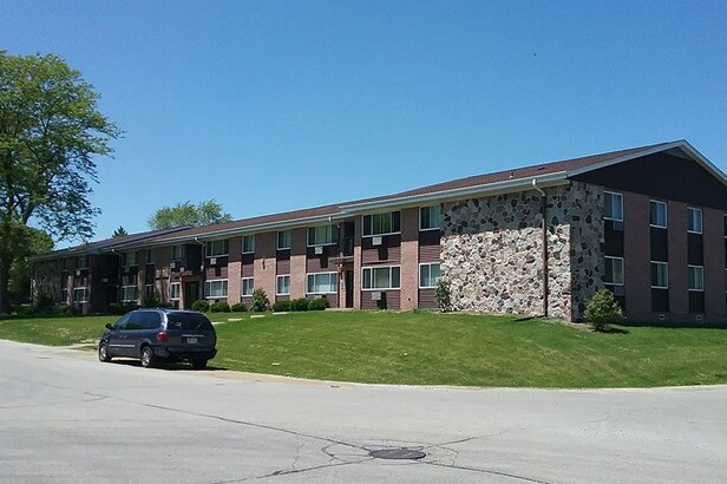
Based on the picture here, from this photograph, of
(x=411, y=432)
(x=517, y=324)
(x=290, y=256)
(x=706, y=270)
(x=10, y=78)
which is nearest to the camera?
(x=411, y=432)

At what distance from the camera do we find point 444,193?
3597 cm

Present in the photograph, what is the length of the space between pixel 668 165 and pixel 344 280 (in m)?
17.9

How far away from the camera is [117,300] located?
6454 centimetres

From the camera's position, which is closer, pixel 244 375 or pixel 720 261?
pixel 244 375

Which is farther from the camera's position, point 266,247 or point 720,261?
point 266,247

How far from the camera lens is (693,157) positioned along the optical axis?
39.4 meters

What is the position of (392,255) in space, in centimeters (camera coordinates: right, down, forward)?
(148, 69, 3938)

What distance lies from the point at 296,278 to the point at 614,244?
19.4m

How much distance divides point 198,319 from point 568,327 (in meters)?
14.6

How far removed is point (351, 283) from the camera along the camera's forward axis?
4314cm

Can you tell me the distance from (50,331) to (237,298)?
12.7 meters

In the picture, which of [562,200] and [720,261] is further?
[720,261]

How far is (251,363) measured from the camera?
932 inches

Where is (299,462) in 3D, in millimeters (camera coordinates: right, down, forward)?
(-722, 2470, 8668)

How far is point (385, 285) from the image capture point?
3961 cm

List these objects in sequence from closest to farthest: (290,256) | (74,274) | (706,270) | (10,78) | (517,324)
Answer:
(517,324), (706,270), (290,256), (10,78), (74,274)

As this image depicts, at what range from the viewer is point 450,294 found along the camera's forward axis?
35.8 meters

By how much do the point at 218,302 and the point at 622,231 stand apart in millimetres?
25691

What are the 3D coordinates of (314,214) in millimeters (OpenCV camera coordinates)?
(-2920, -1654, 45936)

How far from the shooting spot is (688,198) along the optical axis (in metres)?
38.8

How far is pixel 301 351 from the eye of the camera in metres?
25.1

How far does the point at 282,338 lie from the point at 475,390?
10.6 metres
